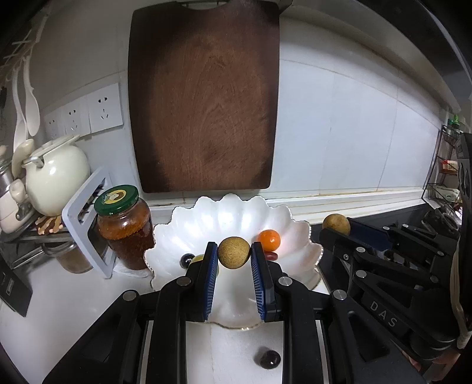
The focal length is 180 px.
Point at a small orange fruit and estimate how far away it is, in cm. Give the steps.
Pixel: (269, 237)
Edges: (263, 230), (276, 249)
Size in pixels = √((276 − 263)² + (249 − 230)²) = 23 px
Physical size ≈ 4.3 cm
Depth = focal length × physical size / size in pixels = 180 × 4.3 / 23 = 33.7 cm
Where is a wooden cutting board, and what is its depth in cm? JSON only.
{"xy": [203, 71], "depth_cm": 24.0}
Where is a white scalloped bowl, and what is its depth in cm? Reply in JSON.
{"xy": [212, 220], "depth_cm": 38.1}
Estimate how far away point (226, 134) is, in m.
0.306
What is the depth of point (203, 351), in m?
0.186
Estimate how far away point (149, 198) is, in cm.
39.2
